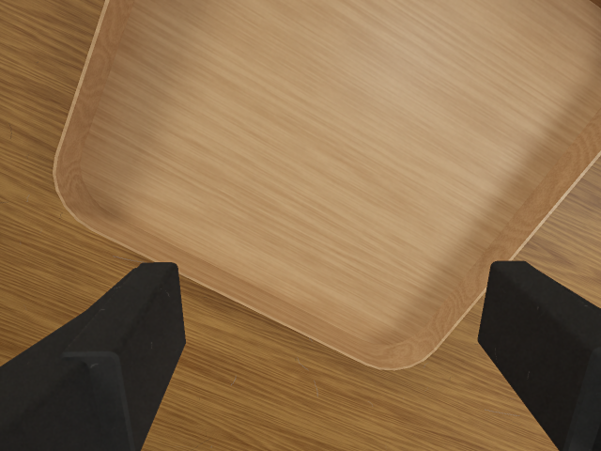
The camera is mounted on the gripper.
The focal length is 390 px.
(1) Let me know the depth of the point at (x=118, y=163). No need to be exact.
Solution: Somewhere near 28 centimetres.
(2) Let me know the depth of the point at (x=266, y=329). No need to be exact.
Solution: Somewhere near 33 centimetres.
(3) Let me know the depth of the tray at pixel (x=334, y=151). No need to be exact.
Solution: Somewhere near 27 centimetres.
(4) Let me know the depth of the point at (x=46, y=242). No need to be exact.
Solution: Somewhere near 31 centimetres.
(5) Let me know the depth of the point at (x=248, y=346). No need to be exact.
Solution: Somewhere near 34 centimetres.
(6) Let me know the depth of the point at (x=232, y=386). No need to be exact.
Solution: Somewhere near 35 centimetres.
